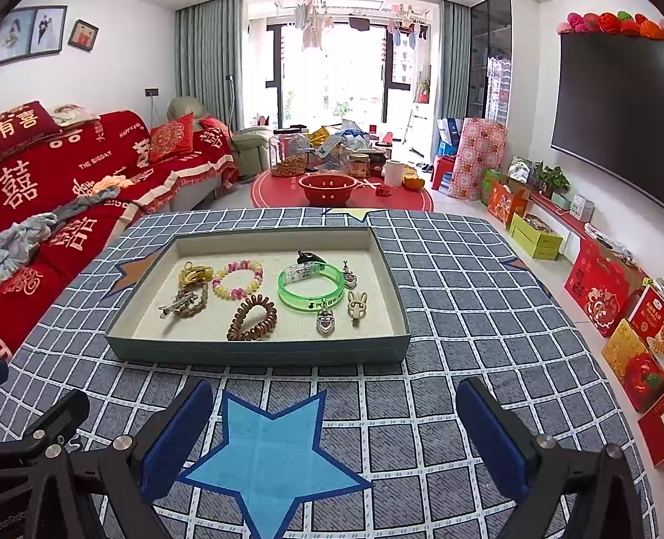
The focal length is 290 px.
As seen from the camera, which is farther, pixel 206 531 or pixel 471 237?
pixel 471 237

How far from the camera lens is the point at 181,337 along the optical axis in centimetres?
26.0

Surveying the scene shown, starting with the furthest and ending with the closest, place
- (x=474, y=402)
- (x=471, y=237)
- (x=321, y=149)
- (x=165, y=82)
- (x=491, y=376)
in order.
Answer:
1. (x=165, y=82)
2. (x=321, y=149)
3. (x=471, y=237)
4. (x=491, y=376)
5. (x=474, y=402)

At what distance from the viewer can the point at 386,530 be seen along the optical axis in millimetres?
123

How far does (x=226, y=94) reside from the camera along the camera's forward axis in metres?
2.77

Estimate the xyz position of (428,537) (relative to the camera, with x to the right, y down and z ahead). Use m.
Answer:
(0.062, 0.167, 0.115)

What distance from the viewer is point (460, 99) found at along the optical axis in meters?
2.72

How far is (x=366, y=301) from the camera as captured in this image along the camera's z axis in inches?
12.48

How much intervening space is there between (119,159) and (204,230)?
1.76 metres

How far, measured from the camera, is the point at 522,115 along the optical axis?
76.06 inches

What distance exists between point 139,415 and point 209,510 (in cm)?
10.7

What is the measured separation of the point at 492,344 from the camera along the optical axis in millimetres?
261

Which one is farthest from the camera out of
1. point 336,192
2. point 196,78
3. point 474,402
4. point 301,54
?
point 301,54

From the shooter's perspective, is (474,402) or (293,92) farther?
(293,92)

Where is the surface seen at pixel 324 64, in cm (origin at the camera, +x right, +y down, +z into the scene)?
(-12.3, -325.0, 372.2)

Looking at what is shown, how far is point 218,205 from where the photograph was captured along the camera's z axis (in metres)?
2.18

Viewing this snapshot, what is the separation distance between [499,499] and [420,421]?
9.3 centimetres

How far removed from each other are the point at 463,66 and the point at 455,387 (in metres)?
3.64

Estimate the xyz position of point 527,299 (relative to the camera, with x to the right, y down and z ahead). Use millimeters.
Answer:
(261, 33, 322)

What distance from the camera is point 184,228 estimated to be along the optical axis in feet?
1.64

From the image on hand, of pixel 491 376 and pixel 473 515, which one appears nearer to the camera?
pixel 473 515

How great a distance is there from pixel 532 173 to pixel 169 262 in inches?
105.43

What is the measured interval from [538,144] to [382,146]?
170.1 centimetres
